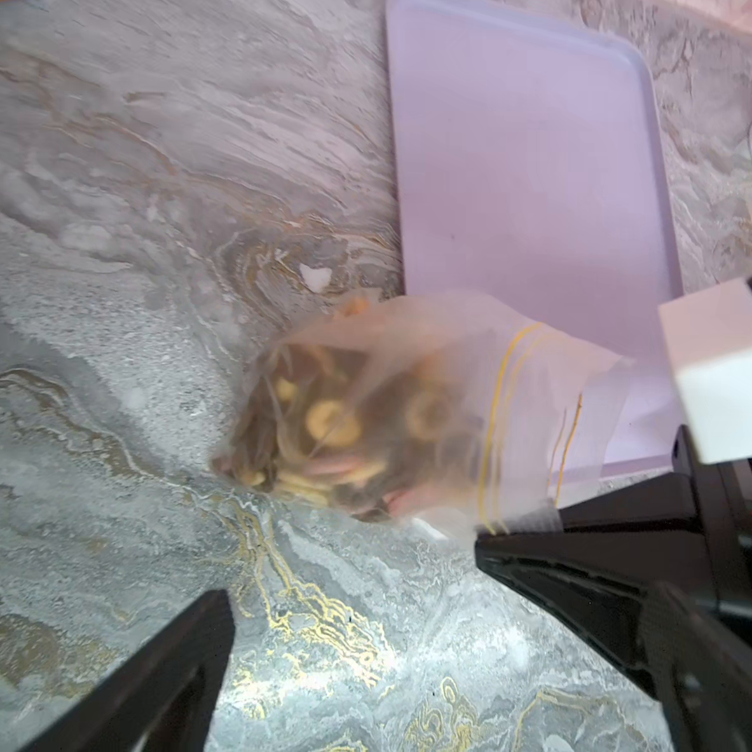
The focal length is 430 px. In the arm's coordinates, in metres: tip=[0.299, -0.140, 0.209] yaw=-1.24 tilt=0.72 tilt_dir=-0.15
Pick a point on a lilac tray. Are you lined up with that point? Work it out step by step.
Lilac tray: at (528, 149)
Where the gripper would land if lowered vertically: (327, 496)
Gap right in the image ≈ 0.160 m
Gap up in the image ≈ 0.263 m
Image right, in the arm's axes = (cos(yaw), sin(yaw)) = (cos(-1.24), sin(-1.24)) = (0.325, -0.946)
Image up, in the arm's axes = (-sin(yaw), cos(yaw)) = (0.946, 0.325)
Move = gap right × image right + gap up × image up = 0.160 × (0.325, -0.946) + 0.263 × (0.946, 0.325) = (0.301, -0.066) m
New position = tip + move = (0.299, -0.140) + (0.301, -0.066) = (0.600, -0.206) m
Length of the move = √(0.301² + (-0.066)²) = 0.308 m
Lined up (within 0.02 m)? 0.308 ≥ 0.02, so no
